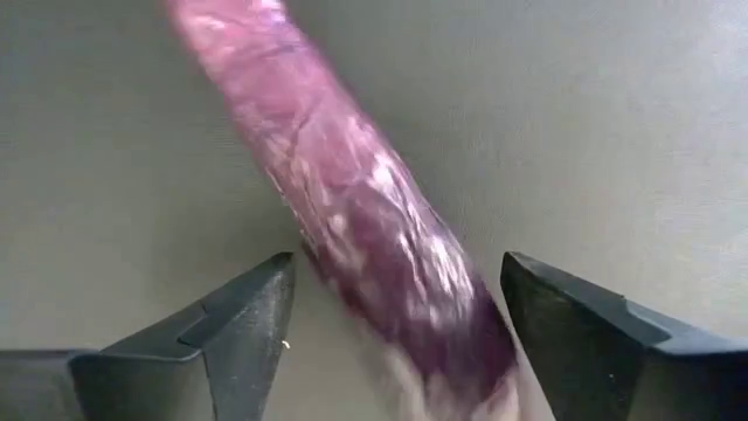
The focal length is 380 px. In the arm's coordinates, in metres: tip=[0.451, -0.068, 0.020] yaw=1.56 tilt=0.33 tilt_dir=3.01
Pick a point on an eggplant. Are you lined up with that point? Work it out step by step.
Eggplant: pixel (350, 222)
Spot straight below the gripper: (410, 274)
Error right in the picture ≈ -0.017 m
Error up in the picture ≈ 0.016 m
Picture right, in the arm's axes = (cos(yaw), sin(yaw)) = (cos(1.56), sin(1.56)) = (0.011, 1.000)
Picture up, in the arm's axes = (-sin(yaw), cos(yaw)) = (-1.000, 0.011)
Move = error right × picture right + error up × picture up = -0.017 × (0.011, 1.000) + 0.016 × (-1.000, 0.011) = (-0.016, -0.017) m
Goal = tip + move = (0.451, -0.068) + (-0.016, -0.017) = (0.435, -0.085) m
Length of the move = √((-0.016)² + (-0.017)²) = 0.023 m
Lined up (within 0.02 m)? 0.023 ≥ 0.02, so no
